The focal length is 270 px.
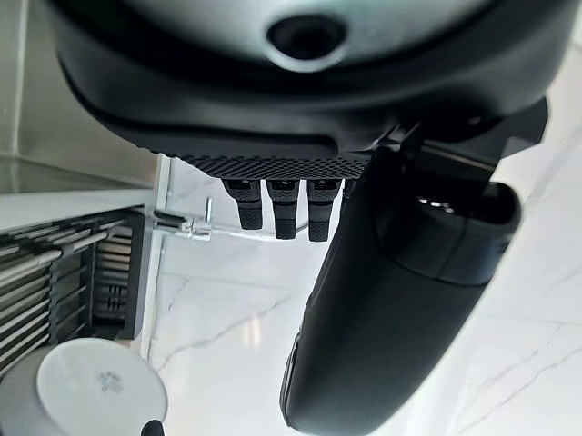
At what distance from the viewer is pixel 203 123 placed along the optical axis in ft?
0.198

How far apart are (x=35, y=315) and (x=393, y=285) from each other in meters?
0.413

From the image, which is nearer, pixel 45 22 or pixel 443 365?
pixel 45 22

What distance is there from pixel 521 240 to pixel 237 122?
0.871 m

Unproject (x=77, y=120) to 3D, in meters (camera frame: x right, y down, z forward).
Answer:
(-0.360, -0.173, 0.434)

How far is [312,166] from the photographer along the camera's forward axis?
0.102 m

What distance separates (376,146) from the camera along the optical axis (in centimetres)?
6.5

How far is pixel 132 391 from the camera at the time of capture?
0.331m

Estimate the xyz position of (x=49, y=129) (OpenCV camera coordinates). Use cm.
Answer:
(-39.8, -15.6, 42.5)

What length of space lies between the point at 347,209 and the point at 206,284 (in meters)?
0.620

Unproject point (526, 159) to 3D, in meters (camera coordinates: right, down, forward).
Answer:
(0.551, -0.171, 0.673)

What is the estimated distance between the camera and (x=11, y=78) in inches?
14.94

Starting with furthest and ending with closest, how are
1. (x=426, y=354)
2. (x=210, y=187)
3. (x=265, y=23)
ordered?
1. (x=210, y=187)
2. (x=426, y=354)
3. (x=265, y=23)

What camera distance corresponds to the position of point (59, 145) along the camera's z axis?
0.431 m

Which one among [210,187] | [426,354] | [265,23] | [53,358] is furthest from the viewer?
[210,187]

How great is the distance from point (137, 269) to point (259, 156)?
453 mm

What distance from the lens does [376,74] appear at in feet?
0.163

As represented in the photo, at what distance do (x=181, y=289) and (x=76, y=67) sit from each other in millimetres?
631

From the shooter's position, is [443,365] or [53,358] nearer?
[53,358]

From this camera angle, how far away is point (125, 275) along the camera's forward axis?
437 millimetres

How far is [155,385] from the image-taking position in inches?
14.09

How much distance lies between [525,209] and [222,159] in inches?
33.37

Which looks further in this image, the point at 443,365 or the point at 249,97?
the point at 443,365
